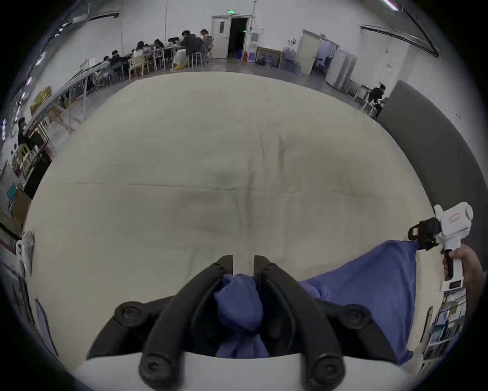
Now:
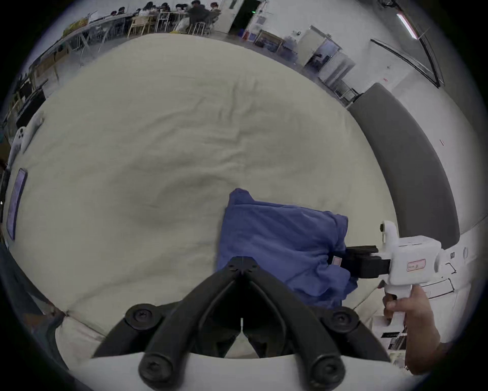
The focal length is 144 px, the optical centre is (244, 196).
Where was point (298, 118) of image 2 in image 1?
[353, 206]
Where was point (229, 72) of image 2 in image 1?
[232, 137]
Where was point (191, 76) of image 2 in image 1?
[166, 176]
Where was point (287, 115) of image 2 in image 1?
[340, 215]
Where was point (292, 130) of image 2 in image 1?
[350, 249]
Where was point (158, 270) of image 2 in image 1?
out of view
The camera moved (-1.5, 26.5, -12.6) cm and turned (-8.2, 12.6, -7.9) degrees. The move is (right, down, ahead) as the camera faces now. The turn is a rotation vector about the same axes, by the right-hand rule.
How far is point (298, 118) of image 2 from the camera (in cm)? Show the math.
In image 1: (353, 206)
Lens distortion: too large to triangulate
Estimated depth ≈ 40.9 cm
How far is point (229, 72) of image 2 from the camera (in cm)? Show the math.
In image 1: (232, 137)
Lens distortion: too large to triangulate
Estimated depth ≈ 38.5 cm
